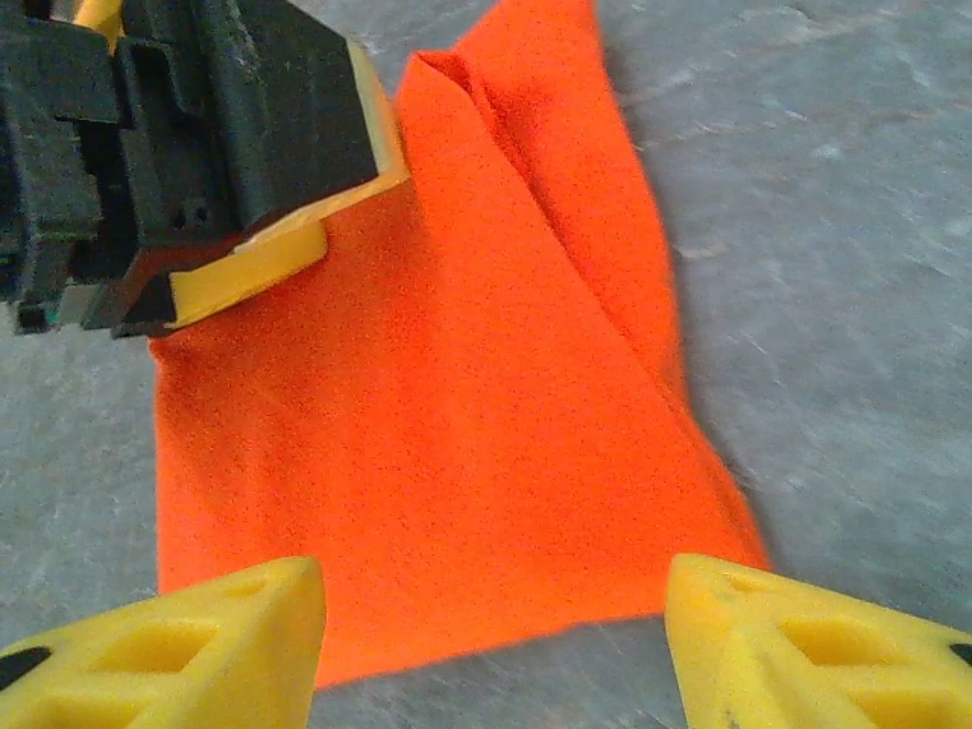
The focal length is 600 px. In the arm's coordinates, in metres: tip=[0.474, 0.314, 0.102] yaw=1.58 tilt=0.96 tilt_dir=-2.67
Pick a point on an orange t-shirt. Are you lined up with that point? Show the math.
Orange t-shirt: at (457, 457)
Going straight down, the gripper lands at: (640, 585)
Gap right in the picture: about -0.052 m
Gap up in the picture: about 0.036 m
Picture right, in the arm's axes = (cos(yaw), sin(yaw)) = (cos(1.58), sin(1.58)) = (-0.009, 1.000)
Picture up, in the arm's axes = (-sin(yaw), cos(yaw)) = (-1.000, -0.009)
Move = gap right * picture right + gap up * picture up = -0.052 * (-0.009, 1.000) + 0.036 * (-1.000, -0.009) = (-0.036, -0.052) m
New position = tip + move = (0.474, 0.314) + (-0.036, -0.052) = (0.438, 0.262) m
Distance to move = sqrt((-0.036)^2 + (-0.052)^2) = 0.063 m
Lined up (within 0.02 m)? 0.063 >= 0.02, so no
